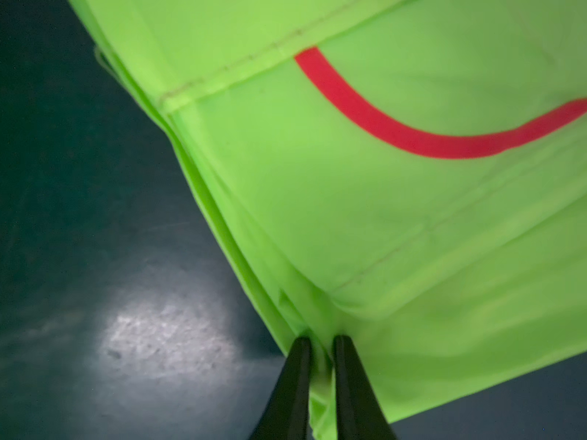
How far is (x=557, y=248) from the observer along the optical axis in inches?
3.88

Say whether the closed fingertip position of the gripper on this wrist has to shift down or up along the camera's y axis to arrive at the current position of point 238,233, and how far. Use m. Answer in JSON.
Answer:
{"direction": "up", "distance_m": 0.045}

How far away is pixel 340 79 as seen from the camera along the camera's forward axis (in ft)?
0.266

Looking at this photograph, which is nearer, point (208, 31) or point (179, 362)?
point (208, 31)

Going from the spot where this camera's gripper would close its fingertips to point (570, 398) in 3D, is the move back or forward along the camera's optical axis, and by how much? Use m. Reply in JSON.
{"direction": "forward", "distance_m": 0.021}

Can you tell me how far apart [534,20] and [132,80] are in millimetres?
138

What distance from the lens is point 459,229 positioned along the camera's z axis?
9.3 centimetres

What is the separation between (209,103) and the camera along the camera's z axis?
80mm

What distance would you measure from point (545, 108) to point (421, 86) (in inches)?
2.02

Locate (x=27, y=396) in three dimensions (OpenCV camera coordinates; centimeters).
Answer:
(-9.5, 5.9, 9.7)

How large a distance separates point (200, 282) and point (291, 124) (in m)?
0.062

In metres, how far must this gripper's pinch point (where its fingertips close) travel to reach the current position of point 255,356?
0.023

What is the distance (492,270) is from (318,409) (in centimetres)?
8.8

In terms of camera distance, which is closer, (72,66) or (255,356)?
(72,66)

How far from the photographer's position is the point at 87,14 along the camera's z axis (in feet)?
0.249

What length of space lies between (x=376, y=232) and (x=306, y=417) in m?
0.059

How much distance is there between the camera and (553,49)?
0.083 meters

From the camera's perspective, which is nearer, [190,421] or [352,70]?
[352,70]

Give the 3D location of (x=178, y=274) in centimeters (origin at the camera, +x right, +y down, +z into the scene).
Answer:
(-4.1, 1.8, 9.2)

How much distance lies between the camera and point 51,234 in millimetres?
87

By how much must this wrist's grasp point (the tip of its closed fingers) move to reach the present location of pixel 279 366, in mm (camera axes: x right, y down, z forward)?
(-13, 6, 6)

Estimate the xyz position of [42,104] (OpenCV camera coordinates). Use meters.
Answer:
(-0.076, -0.033, 0.080)

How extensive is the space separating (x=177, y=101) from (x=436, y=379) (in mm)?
139

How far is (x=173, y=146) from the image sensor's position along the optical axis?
0.083 m

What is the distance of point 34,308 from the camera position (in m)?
0.092
